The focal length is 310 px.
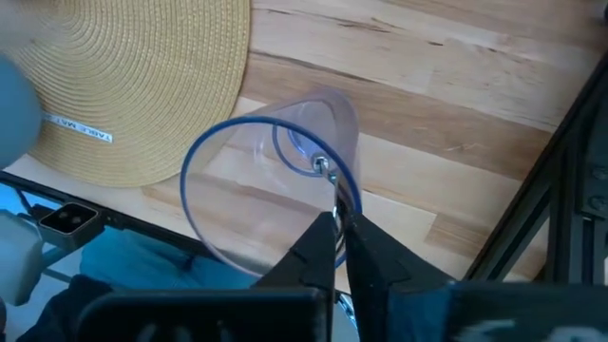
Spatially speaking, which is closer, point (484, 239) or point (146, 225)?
point (484, 239)

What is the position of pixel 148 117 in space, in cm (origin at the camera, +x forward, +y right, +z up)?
(30.9, -16.2, 5.5)

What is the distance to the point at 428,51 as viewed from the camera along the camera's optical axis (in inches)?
9.19

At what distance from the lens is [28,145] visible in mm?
312

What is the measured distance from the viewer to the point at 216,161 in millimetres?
317

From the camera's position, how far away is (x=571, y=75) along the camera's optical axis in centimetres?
22.0

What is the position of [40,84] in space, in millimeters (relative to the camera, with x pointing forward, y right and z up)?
(320, -282, 92)

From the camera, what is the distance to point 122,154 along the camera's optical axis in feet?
1.100

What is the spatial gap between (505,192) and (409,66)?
0.138 meters

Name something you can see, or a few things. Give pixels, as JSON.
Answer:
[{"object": "clear purplish glass", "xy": [271, 185]}]

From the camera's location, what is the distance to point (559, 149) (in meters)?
0.229

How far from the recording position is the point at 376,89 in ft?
0.830

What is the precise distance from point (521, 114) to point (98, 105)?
15.37 inches

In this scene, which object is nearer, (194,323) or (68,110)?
(194,323)

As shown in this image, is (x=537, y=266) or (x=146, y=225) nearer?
(x=537, y=266)

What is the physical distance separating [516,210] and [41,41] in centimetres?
46.5

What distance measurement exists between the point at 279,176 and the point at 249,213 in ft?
0.190

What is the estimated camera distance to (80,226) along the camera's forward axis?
0.345 m
